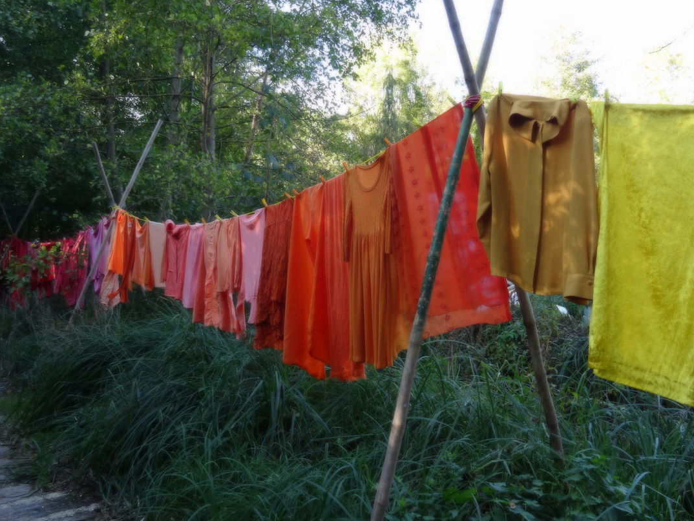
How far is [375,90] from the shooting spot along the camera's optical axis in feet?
76.5

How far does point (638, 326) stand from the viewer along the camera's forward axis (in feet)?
5.87

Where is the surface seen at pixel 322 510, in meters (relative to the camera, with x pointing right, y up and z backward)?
(-0.11, -1.16, -2.84)

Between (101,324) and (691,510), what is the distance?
5868 mm

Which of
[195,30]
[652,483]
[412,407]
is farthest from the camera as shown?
[195,30]

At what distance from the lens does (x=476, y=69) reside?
2.41 m

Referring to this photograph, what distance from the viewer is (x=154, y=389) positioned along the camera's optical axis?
441 cm

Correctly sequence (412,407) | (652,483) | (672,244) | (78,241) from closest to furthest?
1. (672,244)
2. (652,483)
3. (412,407)
4. (78,241)

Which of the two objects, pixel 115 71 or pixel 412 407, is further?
pixel 115 71

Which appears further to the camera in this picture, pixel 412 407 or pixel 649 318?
pixel 412 407

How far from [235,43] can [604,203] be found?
6.38 meters

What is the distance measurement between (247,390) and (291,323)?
84 centimetres

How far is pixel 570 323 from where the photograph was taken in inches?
221

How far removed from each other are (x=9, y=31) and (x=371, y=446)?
1032 centimetres

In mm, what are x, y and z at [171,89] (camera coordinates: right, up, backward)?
(-2647, 2583, -9065)

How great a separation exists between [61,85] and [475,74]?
9.42 m

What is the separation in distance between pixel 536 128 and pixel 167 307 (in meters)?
5.86

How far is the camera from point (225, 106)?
337 inches

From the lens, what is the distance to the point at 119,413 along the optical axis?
14.0 feet

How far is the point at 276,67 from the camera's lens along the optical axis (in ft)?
27.3

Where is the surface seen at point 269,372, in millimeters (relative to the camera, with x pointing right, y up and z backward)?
(-567, -812, -4431)

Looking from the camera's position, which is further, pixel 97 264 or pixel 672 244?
pixel 97 264

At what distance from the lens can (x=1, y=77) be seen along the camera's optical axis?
10408 mm
